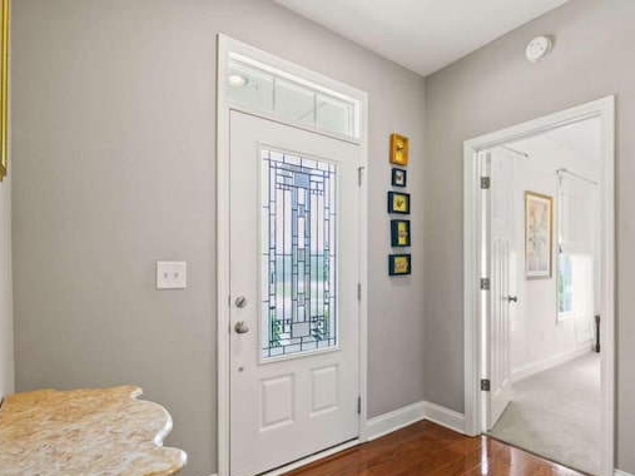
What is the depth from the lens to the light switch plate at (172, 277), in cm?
182.6
